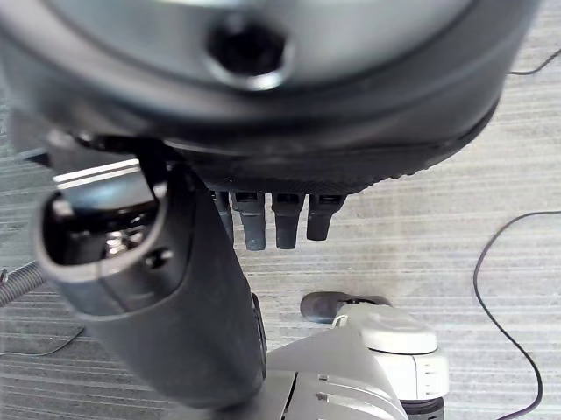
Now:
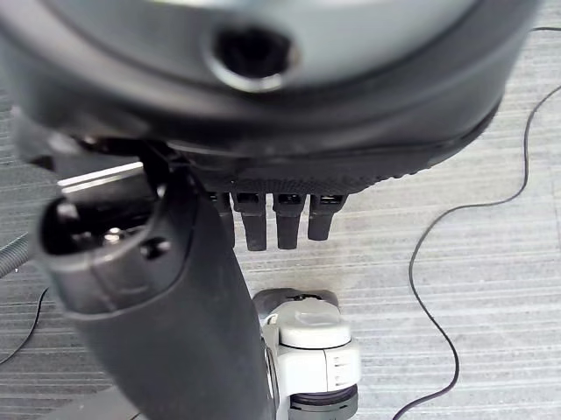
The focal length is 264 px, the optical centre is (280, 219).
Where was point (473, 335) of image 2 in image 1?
[545, 353]
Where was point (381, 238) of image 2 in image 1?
[442, 244]
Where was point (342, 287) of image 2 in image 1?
[397, 294]
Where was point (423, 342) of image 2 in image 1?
[488, 358]
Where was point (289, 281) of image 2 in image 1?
[340, 285]
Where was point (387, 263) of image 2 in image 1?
[448, 271]
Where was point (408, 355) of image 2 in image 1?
[469, 371]
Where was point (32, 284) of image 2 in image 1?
hidden
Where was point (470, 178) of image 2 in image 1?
[542, 183]
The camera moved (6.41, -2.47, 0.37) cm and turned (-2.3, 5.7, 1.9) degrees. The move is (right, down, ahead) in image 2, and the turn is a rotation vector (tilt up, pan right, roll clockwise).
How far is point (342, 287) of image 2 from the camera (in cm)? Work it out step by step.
In image 1: (397, 294)
Lens distortion: small
With the camera's turn undone = (397, 294) rotated by (2.3, -5.7, -1.9) degrees = (368, 277)
Parallax in x = 368 − 342 = 26 px
Pixels from centre = 368 − 280 = 88 px
Depth = (focal length × move right − pixels from centre × move ahead) ÷ parallax = (264 × 6.41 − 88 × 0.37) ÷ 26 = (1692.24 − 32.56) ÷ 26 = 1659.68 ÷ 26 = 63.8 cm
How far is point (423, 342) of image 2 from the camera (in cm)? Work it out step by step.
In image 1: (488, 358)
Lens distortion: small
With the camera's turn undone = (488, 358) rotated by (2.3, -5.7, -1.9) degrees = (449, 330)
Parallax in x = 449 − 423 = 26 px
Pixels from centre = 449 − 280 = 169 px
Depth = (focal length × move right − pixels from centre × move ahead) ÷ parallax = (264 × 6.41 − 169 × 0.37) ÷ 26 = (1692.24 − 62.53) ÷ 26 = 1629.71 ÷ 26 = 62.7 cm
